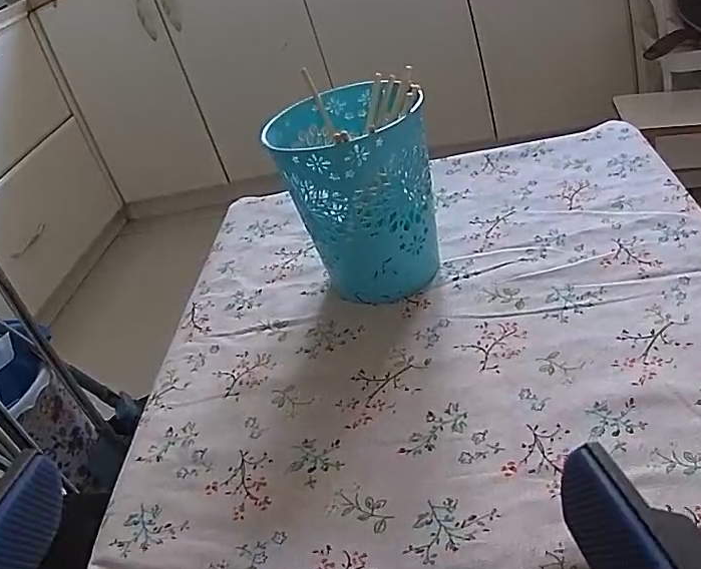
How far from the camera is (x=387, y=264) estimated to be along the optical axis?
0.51 metres

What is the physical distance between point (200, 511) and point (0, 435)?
1.508ft

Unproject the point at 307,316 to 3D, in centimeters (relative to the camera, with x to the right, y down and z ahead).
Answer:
(-3.8, 2.8, 55.1)

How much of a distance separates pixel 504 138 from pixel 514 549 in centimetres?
132.1

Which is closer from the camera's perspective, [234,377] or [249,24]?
[234,377]

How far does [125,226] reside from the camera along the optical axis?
1.85m

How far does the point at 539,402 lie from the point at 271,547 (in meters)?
0.20

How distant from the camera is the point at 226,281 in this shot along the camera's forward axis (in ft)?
2.06

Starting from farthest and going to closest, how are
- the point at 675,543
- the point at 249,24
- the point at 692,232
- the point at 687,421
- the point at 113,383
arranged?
the point at 249,24
the point at 113,383
the point at 692,232
the point at 687,421
the point at 675,543

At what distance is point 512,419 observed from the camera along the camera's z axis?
0.40 metres

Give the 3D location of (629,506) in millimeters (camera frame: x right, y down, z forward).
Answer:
(48, 38, 94)

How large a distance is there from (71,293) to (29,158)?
390 mm

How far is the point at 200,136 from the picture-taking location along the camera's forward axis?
1639 mm

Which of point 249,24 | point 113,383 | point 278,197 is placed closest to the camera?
point 278,197

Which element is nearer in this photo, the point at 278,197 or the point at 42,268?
the point at 278,197

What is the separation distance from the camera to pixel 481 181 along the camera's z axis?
2.150ft

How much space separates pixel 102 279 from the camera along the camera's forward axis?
1636 mm

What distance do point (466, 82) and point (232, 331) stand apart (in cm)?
108.3

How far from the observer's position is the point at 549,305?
0.48 meters

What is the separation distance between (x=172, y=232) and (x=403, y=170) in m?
1.39

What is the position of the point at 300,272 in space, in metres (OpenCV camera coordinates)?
(-0.049, -0.011, 0.607)

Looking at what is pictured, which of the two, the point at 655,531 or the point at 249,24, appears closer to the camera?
the point at 655,531

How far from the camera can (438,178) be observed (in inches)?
26.97
